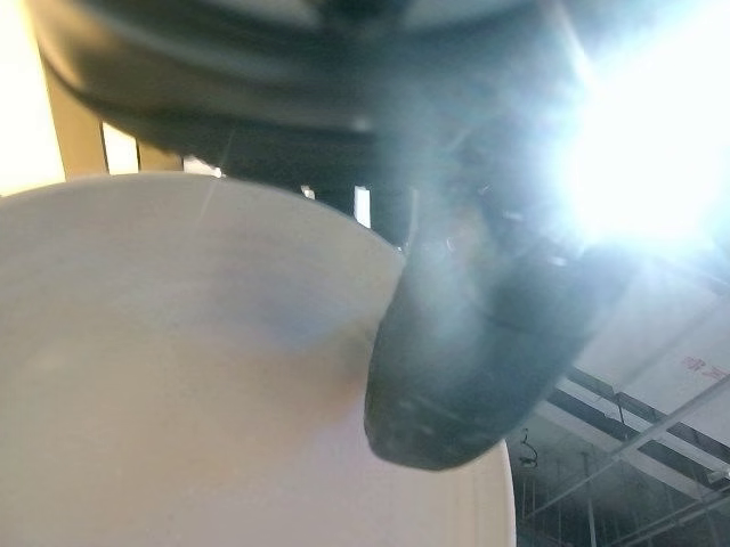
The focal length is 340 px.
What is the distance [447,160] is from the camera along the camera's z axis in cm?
5.1

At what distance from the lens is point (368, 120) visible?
6.3cm

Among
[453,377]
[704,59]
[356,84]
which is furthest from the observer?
[704,59]

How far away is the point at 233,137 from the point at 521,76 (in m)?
0.057

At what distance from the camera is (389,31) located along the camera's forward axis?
57mm

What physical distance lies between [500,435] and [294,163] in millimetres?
64

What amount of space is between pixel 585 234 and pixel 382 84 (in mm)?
43

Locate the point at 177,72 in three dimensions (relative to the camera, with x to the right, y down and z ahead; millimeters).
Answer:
(-40, -43, 69)

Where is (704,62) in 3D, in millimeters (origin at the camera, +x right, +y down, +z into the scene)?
(127, -89, 133)

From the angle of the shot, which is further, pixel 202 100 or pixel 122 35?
pixel 122 35

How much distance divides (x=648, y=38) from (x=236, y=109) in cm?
9.8

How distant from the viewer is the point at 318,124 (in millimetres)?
66

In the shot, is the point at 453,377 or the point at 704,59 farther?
the point at 704,59

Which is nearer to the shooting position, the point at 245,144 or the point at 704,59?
the point at 245,144

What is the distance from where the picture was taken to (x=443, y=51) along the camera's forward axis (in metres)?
0.057

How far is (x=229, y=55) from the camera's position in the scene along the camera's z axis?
6.5cm

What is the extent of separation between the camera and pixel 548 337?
0.038 metres

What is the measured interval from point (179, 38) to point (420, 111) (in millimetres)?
48

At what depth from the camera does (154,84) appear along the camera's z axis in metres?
0.075

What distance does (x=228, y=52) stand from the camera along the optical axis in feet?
0.212

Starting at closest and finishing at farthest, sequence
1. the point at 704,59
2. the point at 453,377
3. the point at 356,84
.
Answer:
the point at 453,377
the point at 356,84
the point at 704,59

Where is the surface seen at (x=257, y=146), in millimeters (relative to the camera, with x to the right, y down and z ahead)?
(-26, -30, 74)
